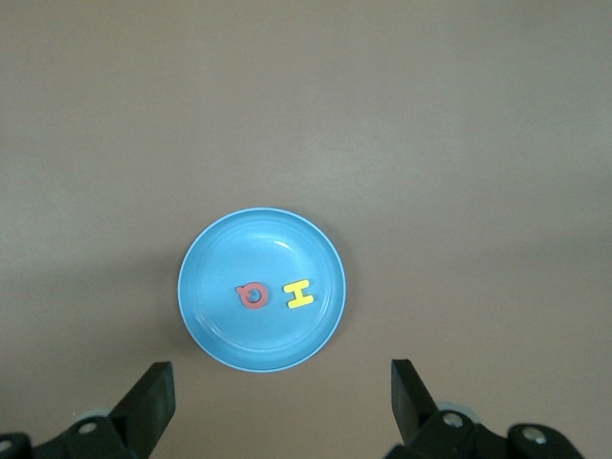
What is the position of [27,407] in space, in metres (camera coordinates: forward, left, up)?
(0.449, 0.343, -0.216)

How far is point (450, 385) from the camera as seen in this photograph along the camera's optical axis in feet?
1.59

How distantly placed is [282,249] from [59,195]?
0.27 m

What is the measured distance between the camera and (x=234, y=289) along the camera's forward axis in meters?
0.45

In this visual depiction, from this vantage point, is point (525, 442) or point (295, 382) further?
point (295, 382)

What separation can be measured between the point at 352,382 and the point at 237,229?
245 millimetres

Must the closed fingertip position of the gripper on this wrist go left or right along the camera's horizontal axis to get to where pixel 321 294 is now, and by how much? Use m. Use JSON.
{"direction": "right", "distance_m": 0.028}

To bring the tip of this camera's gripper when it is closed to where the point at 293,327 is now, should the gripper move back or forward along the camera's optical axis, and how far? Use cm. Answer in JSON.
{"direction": "forward", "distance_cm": 29.4}

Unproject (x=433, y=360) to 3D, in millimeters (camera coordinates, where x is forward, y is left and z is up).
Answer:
(481, -164, -170)

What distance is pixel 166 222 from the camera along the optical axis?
17.66 inches

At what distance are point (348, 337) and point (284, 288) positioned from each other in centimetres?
10.6

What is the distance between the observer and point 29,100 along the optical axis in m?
0.43

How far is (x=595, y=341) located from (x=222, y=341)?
49.6cm

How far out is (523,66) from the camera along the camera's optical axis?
18.48 inches

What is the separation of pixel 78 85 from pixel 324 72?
0.29m

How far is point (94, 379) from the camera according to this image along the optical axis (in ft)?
1.48

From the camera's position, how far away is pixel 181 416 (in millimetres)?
462

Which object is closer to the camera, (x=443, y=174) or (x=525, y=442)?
(x=525, y=442)

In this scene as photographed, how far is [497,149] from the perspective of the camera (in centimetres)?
47.3

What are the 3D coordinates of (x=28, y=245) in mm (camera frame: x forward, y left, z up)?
(439, 335, -17)

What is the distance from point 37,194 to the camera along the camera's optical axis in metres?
0.44

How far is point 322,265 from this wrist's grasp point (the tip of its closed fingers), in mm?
292

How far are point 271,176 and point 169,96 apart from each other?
15.4 cm

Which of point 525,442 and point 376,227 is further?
point 376,227

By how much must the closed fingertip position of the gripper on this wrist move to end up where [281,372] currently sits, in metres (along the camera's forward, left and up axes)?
(0.305, 0.023, -0.120)
